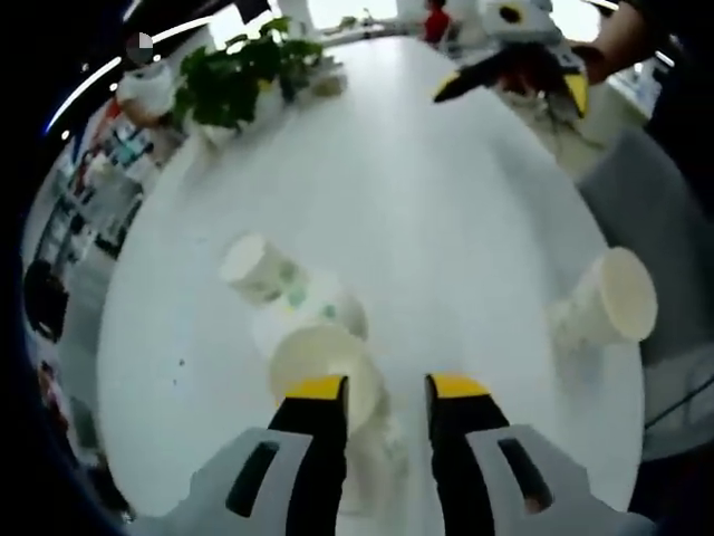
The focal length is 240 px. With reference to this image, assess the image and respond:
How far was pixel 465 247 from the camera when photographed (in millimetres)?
238

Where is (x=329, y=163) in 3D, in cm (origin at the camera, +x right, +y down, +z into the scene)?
(-8.1, -17.3, 33.5)

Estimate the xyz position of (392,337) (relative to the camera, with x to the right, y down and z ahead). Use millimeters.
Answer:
(9, 57, 209)

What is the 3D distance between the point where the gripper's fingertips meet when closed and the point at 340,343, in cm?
2.6

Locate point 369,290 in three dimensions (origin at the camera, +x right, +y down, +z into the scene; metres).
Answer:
(-0.012, 0.016, 0.232)

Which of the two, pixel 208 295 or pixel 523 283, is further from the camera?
pixel 208 295

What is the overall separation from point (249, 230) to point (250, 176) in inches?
5.72

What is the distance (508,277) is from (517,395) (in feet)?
0.382

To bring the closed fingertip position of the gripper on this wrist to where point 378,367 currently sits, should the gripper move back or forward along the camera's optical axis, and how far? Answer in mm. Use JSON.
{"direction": "forward", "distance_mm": 75}

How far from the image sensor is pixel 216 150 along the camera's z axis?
1.572ft

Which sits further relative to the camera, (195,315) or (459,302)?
(195,315)

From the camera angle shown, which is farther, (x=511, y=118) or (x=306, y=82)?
(x=306, y=82)

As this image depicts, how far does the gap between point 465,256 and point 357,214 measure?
13.4cm

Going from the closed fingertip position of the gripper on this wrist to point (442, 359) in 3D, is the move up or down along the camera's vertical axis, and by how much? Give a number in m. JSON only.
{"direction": "down", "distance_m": 0.023}

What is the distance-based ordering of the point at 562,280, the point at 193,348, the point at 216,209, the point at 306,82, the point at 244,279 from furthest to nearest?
1. the point at 306,82
2. the point at 216,209
3. the point at 193,348
4. the point at 562,280
5. the point at 244,279

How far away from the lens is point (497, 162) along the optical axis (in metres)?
0.290

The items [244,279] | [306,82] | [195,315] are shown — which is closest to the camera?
[244,279]

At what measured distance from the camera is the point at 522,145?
0.305 metres

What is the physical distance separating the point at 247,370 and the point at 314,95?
2.073ft

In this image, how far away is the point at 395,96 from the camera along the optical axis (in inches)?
16.83

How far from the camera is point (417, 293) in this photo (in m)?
0.224

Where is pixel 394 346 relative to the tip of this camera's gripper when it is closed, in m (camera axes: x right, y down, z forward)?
(0.014, 0.014, 0.081)

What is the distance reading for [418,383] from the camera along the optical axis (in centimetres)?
18.8

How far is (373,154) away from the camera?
0.328 m

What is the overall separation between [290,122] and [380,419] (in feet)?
1.948

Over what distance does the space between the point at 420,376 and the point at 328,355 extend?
0.095 meters

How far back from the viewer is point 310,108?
46.4cm
